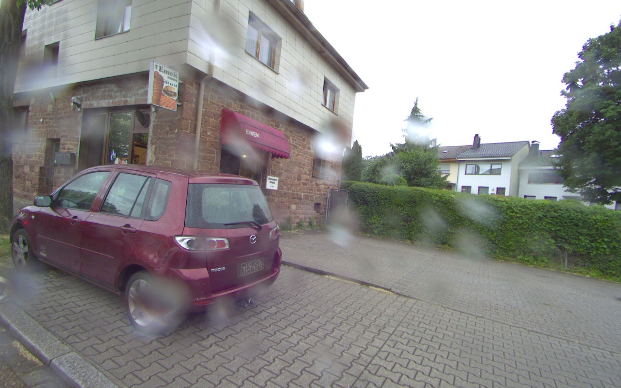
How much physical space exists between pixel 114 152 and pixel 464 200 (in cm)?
1149

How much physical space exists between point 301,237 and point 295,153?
3252 mm

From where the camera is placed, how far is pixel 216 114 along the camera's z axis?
833 cm

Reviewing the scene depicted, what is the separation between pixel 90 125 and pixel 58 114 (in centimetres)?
161

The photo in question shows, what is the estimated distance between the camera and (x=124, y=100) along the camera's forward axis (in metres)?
8.59

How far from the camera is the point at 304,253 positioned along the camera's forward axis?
7431 millimetres

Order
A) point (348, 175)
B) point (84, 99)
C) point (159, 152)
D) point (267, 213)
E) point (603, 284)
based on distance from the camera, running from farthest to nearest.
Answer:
1. point (348, 175)
2. point (84, 99)
3. point (603, 284)
4. point (159, 152)
5. point (267, 213)

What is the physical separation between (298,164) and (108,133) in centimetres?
609

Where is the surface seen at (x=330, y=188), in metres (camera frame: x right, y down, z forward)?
(0.83, -0.61, 14.47)

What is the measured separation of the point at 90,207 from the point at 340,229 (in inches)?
419

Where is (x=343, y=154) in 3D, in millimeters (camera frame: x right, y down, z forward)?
(1512, -2280, 15542)

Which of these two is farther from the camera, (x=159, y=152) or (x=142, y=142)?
(x=142, y=142)

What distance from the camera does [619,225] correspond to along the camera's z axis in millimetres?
9437

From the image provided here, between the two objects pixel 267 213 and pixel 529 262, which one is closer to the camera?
pixel 267 213

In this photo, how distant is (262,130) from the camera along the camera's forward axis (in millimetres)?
8880

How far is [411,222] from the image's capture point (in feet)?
40.9

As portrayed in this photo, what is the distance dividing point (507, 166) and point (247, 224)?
40838 mm

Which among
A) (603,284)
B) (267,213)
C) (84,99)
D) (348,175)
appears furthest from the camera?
(348,175)

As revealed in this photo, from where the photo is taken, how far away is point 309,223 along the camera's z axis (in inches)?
511

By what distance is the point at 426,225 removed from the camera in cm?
1198

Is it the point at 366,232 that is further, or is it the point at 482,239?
the point at 366,232

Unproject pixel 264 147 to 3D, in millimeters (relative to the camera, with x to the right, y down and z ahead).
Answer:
(-1314, -1481, 8899)

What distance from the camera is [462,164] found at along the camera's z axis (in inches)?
1589
